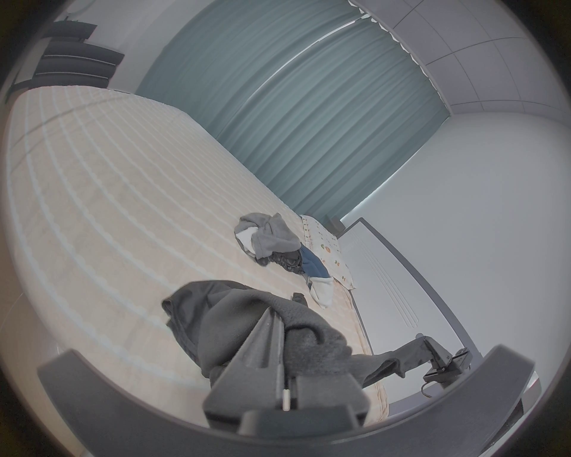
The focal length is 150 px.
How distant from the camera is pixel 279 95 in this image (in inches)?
50.55

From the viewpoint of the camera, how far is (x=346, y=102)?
127.0 cm

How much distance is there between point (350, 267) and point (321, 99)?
5.393 feet

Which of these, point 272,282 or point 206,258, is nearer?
point 206,258

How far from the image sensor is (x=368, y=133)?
139.7 centimetres

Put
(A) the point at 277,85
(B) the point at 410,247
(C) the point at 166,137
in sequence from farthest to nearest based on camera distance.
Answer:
(A) the point at 277,85
(B) the point at 410,247
(C) the point at 166,137

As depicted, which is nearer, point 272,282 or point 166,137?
point 272,282

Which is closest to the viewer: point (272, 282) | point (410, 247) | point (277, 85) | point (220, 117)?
point (272, 282)

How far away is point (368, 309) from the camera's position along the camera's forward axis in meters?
0.78

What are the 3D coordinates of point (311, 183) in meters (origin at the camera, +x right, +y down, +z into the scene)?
(0.297, -0.505, 1.676)

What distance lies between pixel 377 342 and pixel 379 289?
321mm

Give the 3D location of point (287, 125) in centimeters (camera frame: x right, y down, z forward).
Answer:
(2.3, -106.3, 142.0)

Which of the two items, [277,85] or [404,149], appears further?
[404,149]

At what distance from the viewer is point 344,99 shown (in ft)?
4.12

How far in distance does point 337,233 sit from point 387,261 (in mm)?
713

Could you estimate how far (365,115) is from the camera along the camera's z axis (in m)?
1.31

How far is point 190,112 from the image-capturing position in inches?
52.73

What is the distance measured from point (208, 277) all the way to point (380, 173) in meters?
1.96

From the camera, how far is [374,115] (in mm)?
1302

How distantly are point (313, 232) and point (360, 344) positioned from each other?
79.8 centimetres

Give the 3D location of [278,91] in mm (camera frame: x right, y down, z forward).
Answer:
(-72, -1407, 1262)

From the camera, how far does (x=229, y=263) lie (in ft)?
1.38

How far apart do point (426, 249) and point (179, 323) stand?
1.17 m
